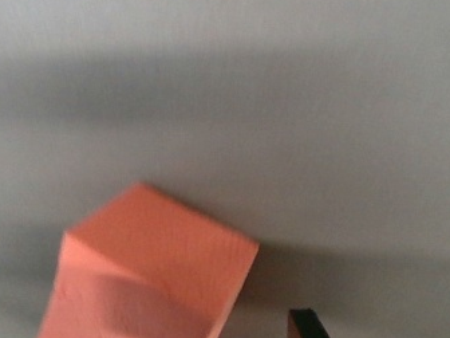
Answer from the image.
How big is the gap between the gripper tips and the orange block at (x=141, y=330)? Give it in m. approx 0.010 m
